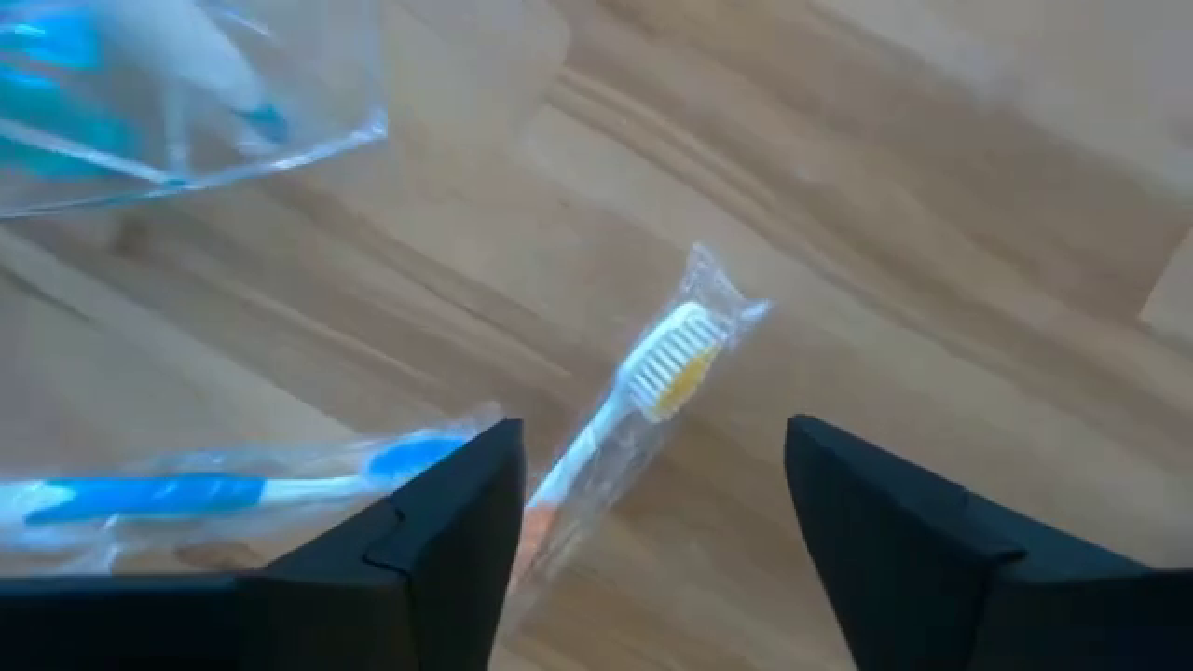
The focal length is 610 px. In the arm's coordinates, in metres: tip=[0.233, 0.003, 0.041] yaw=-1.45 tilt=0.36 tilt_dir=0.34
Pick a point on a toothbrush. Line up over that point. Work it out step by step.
Toothbrush: at (668, 362)
Going straight down, the gripper lands at: (664, 404)
Gap right in the picture ≈ 0.001 m
Gap up in the picture ≈ 0.011 m
Picture right, in the arm's axes = (cos(yaw), sin(yaw)) = (cos(-1.45), sin(-1.45)) = (0.121, -0.993)
Picture up, in the arm's axes = (-sin(yaw), cos(yaw)) = (0.993, 0.121)
Move = gap right × picture right + gap up × picture up = 0.001 × (0.121, -0.993) + 0.011 × (0.993, 0.121) = (0.011, 0.000) m
Target = tip + move = (0.233, 0.003) + (0.011, 0.000) = (0.244, 0.003) m
Length of the move = √(0.011² + 0.000²) = 0.011 m
Lined up before moving (within 0.02 m)? 0.011 < 0.02, so yes
